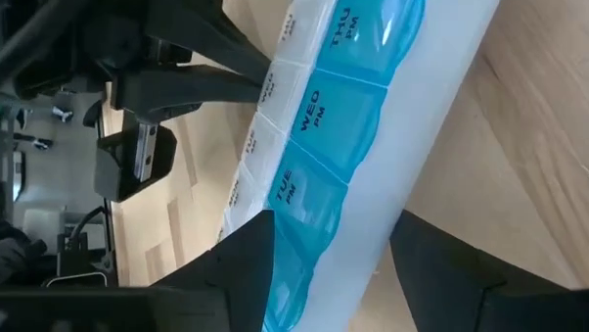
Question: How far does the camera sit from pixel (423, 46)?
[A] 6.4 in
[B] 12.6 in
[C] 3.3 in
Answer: C

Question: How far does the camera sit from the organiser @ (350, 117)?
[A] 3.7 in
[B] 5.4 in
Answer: A

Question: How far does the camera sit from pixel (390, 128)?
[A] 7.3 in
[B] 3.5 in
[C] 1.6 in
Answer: B

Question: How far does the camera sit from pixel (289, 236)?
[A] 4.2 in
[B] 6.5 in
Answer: A

